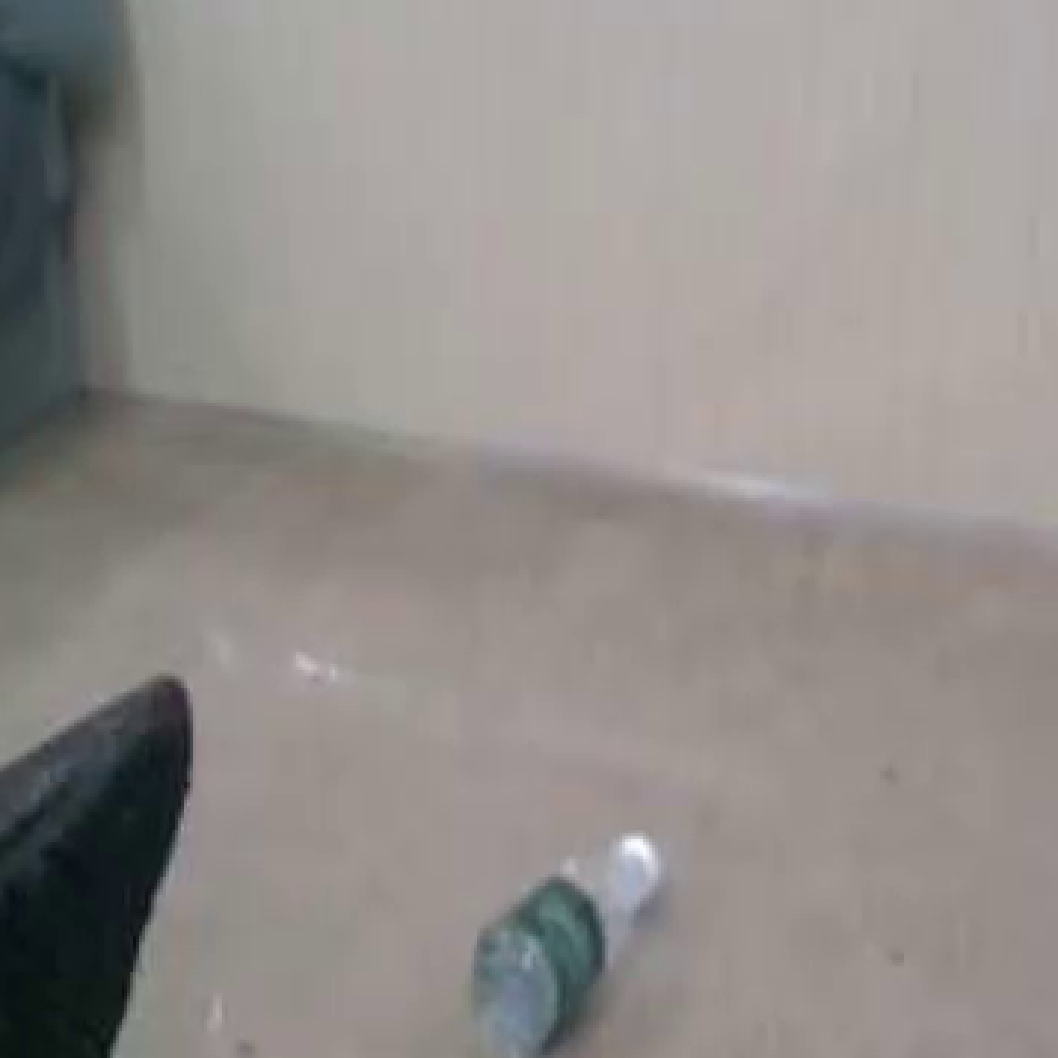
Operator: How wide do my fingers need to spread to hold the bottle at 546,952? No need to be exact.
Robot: It measures about 0.06 meters.
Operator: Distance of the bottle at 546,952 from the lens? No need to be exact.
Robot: Roughly 0.82 meters from the viewpoint.
